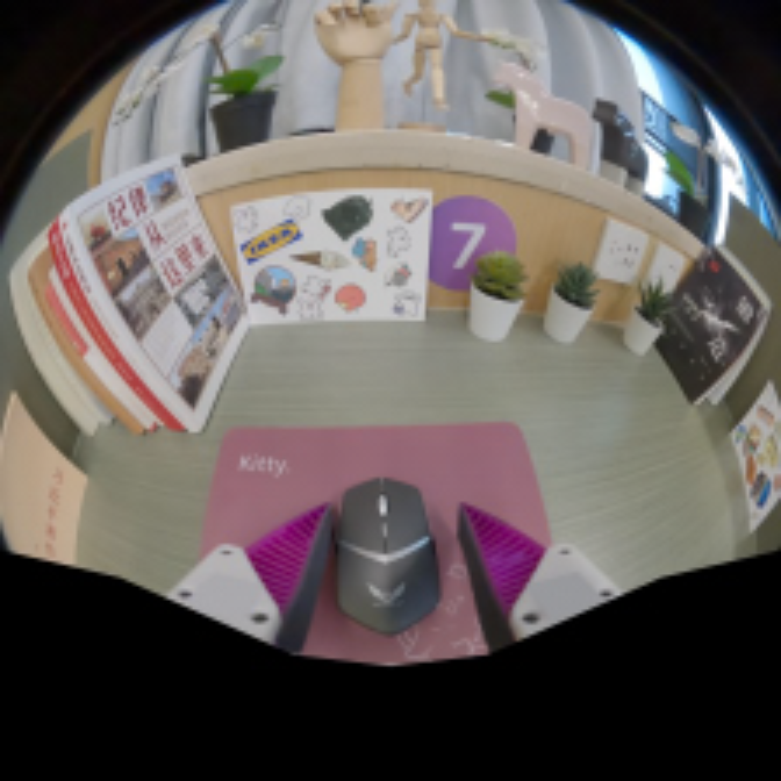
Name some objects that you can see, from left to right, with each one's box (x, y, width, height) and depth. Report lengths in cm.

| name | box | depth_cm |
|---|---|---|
| pink mouse pad | [202, 422, 349, 244] | 21.6 |
| black computer mouse | [335, 478, 104, 157] | 15.6 |
| purple round sticker | [429, 195, 87, 98] | 28.8 |
| small potted succulent | [471, 251, 55, 91] | 29.2 |
| small potted succulent | [544, 265, 56, 80] | 29.9 |
| white wall socket | [593, 220, 56, 66] | 28.0 |

